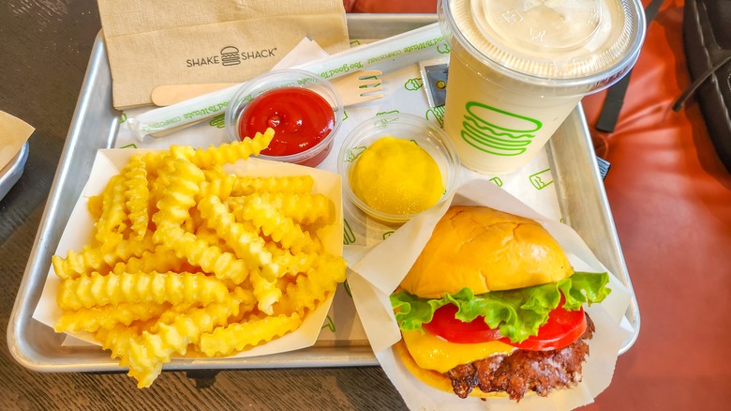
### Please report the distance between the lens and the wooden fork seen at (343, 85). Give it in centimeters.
40.4

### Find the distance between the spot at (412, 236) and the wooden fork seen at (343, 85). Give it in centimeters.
14.4

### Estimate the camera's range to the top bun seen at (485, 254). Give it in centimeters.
29.2

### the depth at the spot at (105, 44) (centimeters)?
39.3

